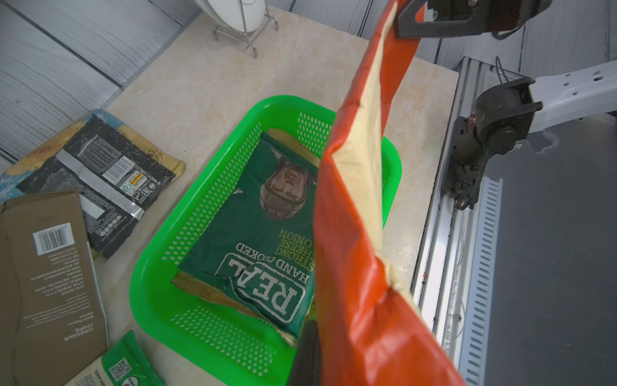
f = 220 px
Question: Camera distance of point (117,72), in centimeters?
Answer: The camera is 46.6 centimeters from point (117,72).

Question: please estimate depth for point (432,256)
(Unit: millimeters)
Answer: 387 millimeters or so.

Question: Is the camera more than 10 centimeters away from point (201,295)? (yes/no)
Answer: yes

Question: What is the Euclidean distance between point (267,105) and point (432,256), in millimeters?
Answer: Roughly 384 millimeters in a straight line.

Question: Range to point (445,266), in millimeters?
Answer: Roughly 383 millimeters from the viewpoint.

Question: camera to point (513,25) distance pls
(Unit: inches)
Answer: Close to 6.4 inches.

